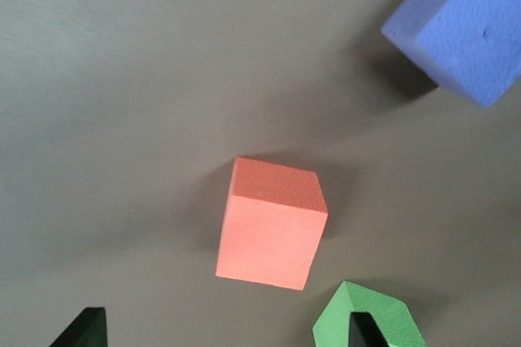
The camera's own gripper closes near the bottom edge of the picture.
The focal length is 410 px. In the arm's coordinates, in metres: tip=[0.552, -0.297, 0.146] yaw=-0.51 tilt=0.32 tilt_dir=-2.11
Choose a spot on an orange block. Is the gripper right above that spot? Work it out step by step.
Orange block: at (272, 222)
Going straight down, the gripper lands at: (238, 215)
Error right in the image ≈ 0.021 m
Error up in the image ≈ -0.005 m
Image right, in the arm's axes = (cos(yaw), sin(yaw)) = (cos(-0.51), sin(-0.51)) = (0.873, -0.488)
Image up, in the arm's axes = (-sin(yaw), cos(yaw)) = (0.488, 0.873)
Move = error right × image right + error up × image up = 0.021 × (0.873, -0.488) + (-0.005) × (0.488, 0.873) = (0.016, -0.015) m
Goal = tip + move = (0.552, -0.297) + (0.016, -0.015) = (0.568, -0.312) m
Distance to move = √(0.016² + (-0.015)²) = 0.022 m
Lined up (within 0.02 m)? 0.022 ≥ 0.02, so no
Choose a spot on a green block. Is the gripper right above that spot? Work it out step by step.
Green block: at (335, 334)
Going straight down, the gripper lands at: (238, 215)
Error right in the image ≈ 0.072 m
Error up in the image ≈ -0.124 m
Image right, in the arm's axes = (cos(yaw), sin(yaw)) = (cos(-0.51), sin(-0.51)) = (0.873, -0.488)
Image up, in the arm's axes = (-sin(yaw), cos(yaw)) = (0.488, 0.873)
Move = error right × image right + error up × image up = 0.072 × (0.873, -0.488) + (-0.124) × (0.488, 0.873) = (0.002, -0.143) m
Goal = tip + move = (0.552, -0.297) + (0.002, -0.143) = (0.554, -0.440) m
Distance to move = √(0.002² + (-0.143)²) = 0.143 m
Lined up (within 0.02 m)? 0.143 ≥ 0.02, so no
